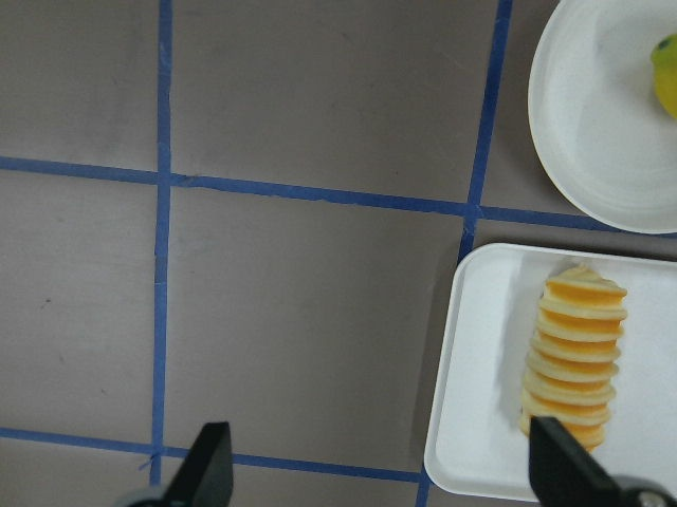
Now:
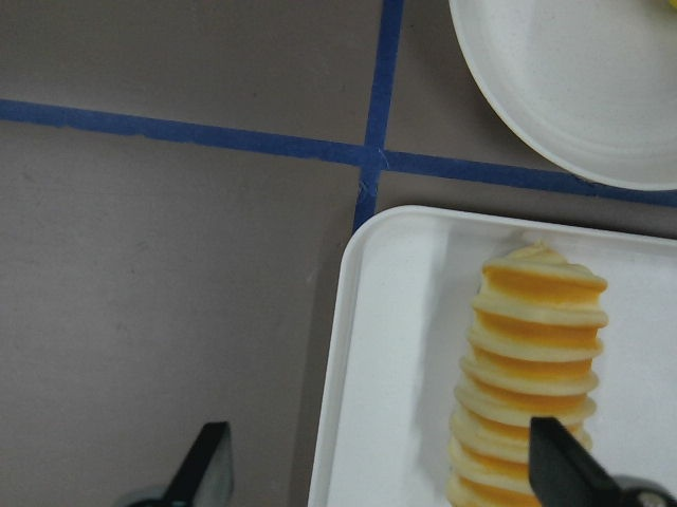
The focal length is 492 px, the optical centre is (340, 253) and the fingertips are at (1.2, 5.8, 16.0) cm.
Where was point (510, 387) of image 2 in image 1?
[563, 357]
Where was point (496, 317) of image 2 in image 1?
[555, 314]
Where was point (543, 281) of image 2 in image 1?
[585, 292]
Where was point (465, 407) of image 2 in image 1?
[533, 369]
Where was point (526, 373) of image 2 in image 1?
[574, 349]
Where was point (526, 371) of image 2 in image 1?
[574, 347]
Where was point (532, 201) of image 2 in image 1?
[578, 236]
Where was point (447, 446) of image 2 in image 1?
[520, 395]
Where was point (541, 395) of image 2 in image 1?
[583, 362]
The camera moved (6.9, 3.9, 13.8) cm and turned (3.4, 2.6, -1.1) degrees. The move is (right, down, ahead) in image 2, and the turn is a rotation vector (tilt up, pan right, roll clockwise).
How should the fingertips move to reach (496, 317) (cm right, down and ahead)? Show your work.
Same point in image 1: (555, 314)
Lens distortion: small
Corrected for the turn = (555, 314) rotated by (-3.4, -2.6, 1.1) degrees = (529, 346)
Disparity in x = 529 - 496 = 33 px
Pixels from centre = 529 - 340 = 189 px
Depth = (focal length * move right - pixels from centre * move ahead) / disparity = (492 * 6.9 - 189 * 13.8) / 33 = (3394.8 - 2608.2) / 33 = 786.6 / 33 = 23.8 cm
Right of the camera = (x - centre x) * depth / focal length = (496 - 340) * 23.8 / 492 = 7.5 cm
Down from the camera = (y - centre y) * depth / focal length = (317 - 253) * 23.8 / 492 = 3.1 cm
From the fingertips = (right, down, depth) - fingertips = (7.5, 3.1, 23.8) - (1.2, 5.8, 16.0) = (6.3, -2.7, 7.8) cm
Is that point where the fingertips would close? no
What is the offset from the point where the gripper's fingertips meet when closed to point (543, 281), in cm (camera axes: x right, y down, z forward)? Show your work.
Same point in image 1: (585, 292)
Lens distortion: small
Corrected for the turn = (585, 292) rotated by (-3.4, -2.6, 1.1) degrees = (558, 325)
Disparity in y = 325 - 281 = 44 px
Pixels from centre = 325 - 253 = 72 px
Depth = (focal length * move down - pixels from centre * move ahead) / disparity = (492 * 3.9 - 72 * 13.8) / 44 = (1918.8 - 993.6) / 44 = 925.2 / 44 = 21.0 cm
Right of the camera = (x - centre x) * depth / focal length = (543 - 340) * 21.0 / 492 = 8.7 cm
Down from the camera = (y - centre y) * depth / focal length = (281 - 253) * 21.0 / 492 = 1.2 cm
From the fingertips = (right, down, depth) - fingertips = (8.7, 1.2, 21.0) - (1.2, 5.8, 16.0) = (7.5, -4.6, 5.0) cm
Is that point where the fingertips would close? no
